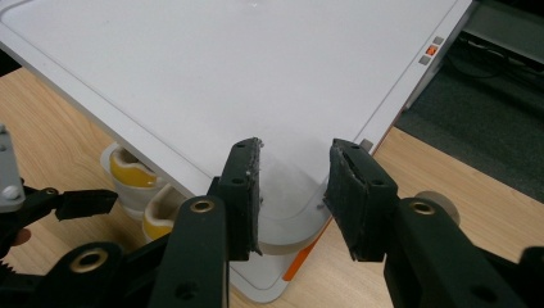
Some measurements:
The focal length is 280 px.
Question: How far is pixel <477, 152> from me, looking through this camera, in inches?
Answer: about 45.4 inches

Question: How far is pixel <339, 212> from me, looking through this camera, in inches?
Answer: about 3.4 inches

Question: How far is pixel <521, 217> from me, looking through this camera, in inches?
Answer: about 11.8 inches

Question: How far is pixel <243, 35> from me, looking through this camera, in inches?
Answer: about 6.7 inches

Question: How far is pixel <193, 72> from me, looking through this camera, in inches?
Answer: about 5.8 inches

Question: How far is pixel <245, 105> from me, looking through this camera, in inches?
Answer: about 5.4 inches

